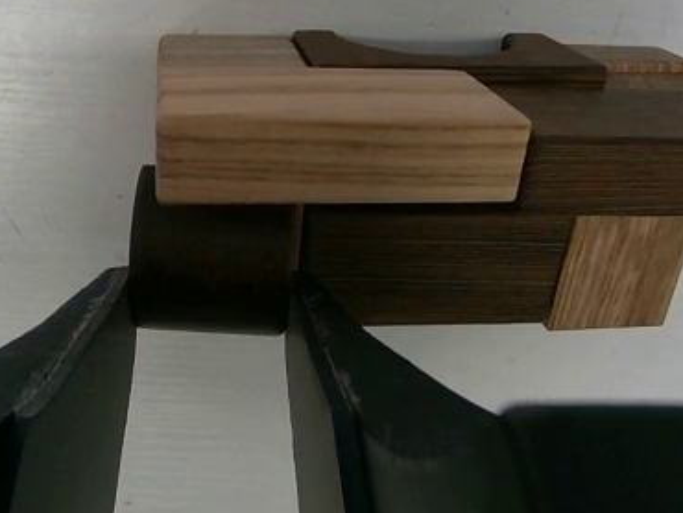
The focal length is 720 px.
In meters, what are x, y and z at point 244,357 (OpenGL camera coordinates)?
(-0.027, -0.028, -0.201)

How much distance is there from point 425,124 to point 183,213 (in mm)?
48

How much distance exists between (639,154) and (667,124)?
0.011m

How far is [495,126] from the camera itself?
116 millimetres

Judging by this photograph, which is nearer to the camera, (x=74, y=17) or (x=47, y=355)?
(x=47, y=355)

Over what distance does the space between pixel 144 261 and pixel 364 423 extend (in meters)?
0.072

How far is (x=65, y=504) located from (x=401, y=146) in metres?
0.069

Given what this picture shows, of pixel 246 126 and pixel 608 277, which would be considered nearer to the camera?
pixel 246 126

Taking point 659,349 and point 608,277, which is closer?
point 608,277

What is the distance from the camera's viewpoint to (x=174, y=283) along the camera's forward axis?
134mm

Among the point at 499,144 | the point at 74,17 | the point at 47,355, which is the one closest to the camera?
the point at 47,355

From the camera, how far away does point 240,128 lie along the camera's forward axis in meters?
0.106

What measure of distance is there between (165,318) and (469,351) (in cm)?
10.6

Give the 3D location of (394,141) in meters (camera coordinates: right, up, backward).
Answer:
(0.008, 0.018, -0.113)

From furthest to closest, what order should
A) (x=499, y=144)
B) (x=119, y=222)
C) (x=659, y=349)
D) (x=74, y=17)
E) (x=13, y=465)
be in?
1. (x=659, y=349)
2. (x=119, y=222)
3. (x=74, y=17)
4. (x=499, y=144)
5. (x=13, y=465)

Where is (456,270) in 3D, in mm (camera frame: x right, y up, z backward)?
(25, -3, -165)

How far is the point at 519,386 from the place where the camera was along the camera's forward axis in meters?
0.228

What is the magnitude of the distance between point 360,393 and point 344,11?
10.3cm

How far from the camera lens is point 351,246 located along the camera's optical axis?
0.511 ft

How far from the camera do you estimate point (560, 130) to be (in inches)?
4.84

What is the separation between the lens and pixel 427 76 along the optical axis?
0.426 ft

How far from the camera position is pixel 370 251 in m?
0.157

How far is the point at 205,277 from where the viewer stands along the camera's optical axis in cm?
13.5
